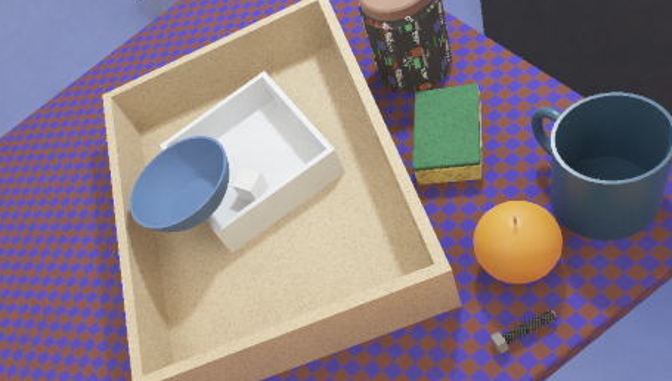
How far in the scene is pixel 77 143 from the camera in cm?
87.6

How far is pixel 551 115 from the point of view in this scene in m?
0.59

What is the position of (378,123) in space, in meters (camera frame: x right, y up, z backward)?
(0.041, 0.065, -0.648)

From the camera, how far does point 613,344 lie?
127.5 centimetres

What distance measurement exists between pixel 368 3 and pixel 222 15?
1.096ft

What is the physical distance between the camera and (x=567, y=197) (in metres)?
0.57

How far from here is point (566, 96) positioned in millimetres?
697

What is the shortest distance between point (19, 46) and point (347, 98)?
6.951ft

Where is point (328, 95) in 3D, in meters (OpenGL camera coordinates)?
(-0.011, 0.113, -0.788)

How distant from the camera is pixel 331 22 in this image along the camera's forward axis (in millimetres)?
747

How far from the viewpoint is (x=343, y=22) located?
85.4cm

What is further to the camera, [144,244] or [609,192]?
[144,244]

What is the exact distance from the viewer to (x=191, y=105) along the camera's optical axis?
0.84 m

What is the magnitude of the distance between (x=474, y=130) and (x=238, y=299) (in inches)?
11.60

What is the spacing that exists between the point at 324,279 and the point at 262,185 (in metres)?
0.14
